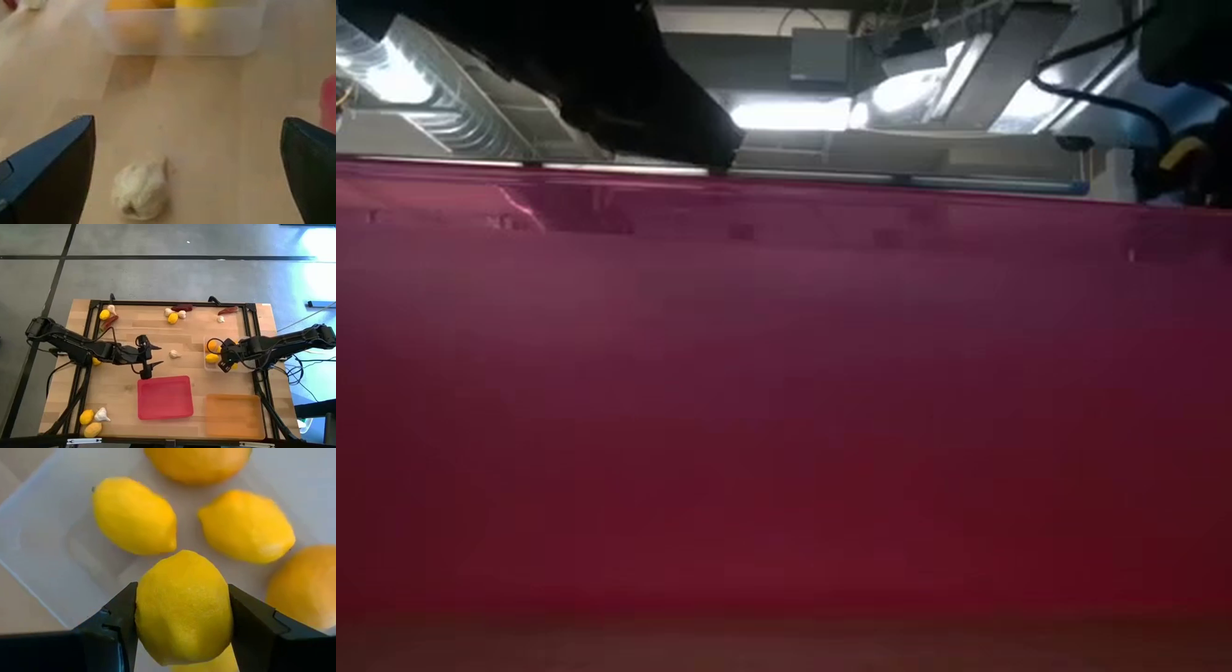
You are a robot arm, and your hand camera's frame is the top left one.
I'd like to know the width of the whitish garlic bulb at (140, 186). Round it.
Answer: Approx. 4 cm.
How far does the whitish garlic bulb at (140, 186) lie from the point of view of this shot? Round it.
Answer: Approx. 26 cm.
